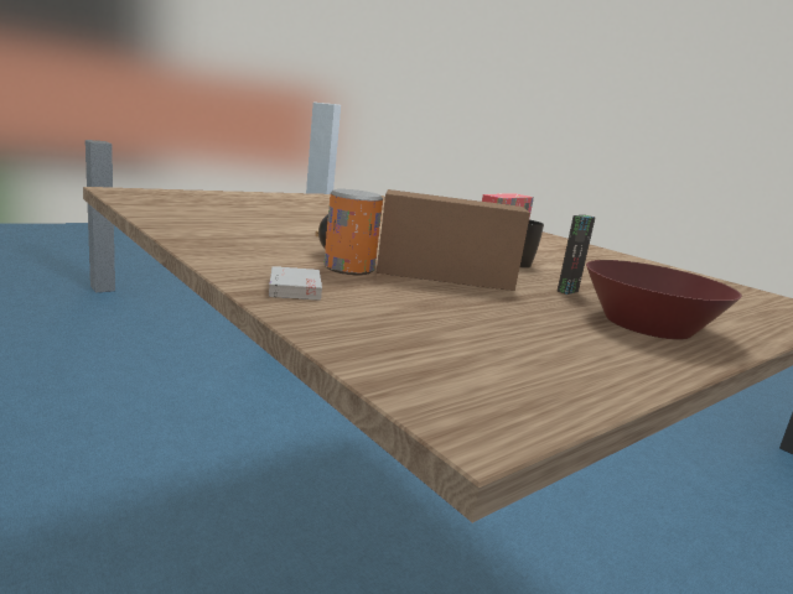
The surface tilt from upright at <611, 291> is 31 deg.
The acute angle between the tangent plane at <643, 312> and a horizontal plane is 58 deg.
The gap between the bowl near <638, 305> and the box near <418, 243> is 88 mm.
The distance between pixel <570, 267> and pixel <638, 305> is 168 mm.
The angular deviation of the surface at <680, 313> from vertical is 31 deg.
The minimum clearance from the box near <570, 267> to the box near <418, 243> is 67 mm.
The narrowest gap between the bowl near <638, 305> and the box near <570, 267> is 36 mm.
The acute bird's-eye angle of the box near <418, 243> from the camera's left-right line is 2 deg.
